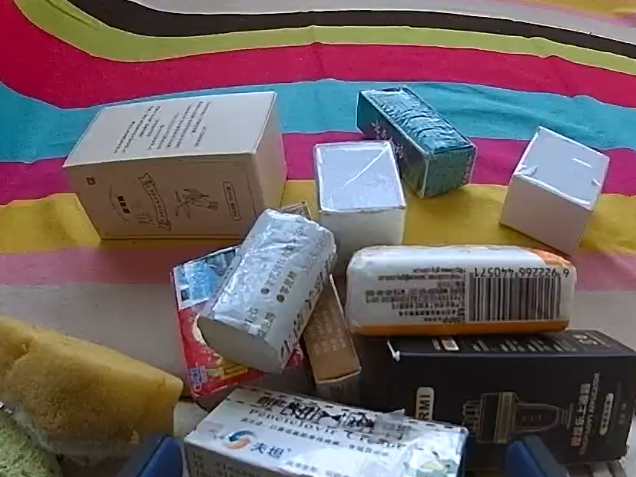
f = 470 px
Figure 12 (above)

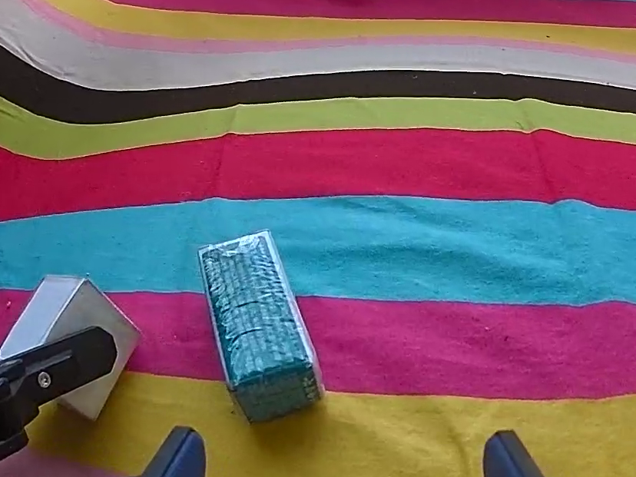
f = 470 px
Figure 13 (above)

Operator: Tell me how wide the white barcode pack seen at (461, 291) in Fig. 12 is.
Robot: 27 millimeters
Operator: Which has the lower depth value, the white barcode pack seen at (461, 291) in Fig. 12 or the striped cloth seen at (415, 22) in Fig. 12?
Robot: The white barcode pack
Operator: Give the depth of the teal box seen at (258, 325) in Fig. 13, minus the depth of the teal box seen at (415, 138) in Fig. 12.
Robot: -55 millimeters
